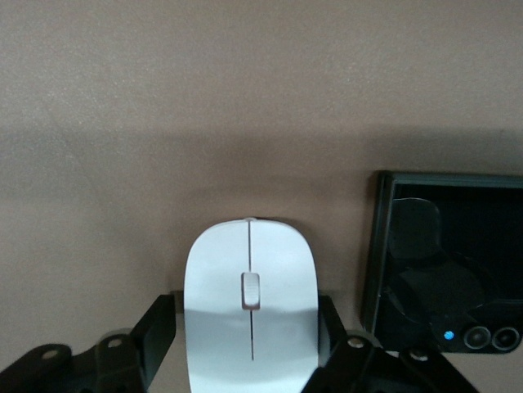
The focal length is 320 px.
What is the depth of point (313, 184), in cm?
14.0
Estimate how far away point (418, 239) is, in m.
0.134
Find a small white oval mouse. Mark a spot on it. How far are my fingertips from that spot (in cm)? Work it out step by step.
Where the fingertips would meet: at (244, 319), depth ≈ 16.4 cm
Small white oval mouse: at (251, 288), depth ≈ 12.9 cm
Ahead = object depth - fingertip depth = 12.9 - 16.4 = -3.5 cm
Right of the fingertips ≈ 0.5 cm
Down from the fingertips ≈ -2.6 cm
Total distance = √(ahead² + right² + down²) = √((-3.5)² + 0.5² + (-2.6)²) = 4.4 cm
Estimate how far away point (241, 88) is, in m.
0.131
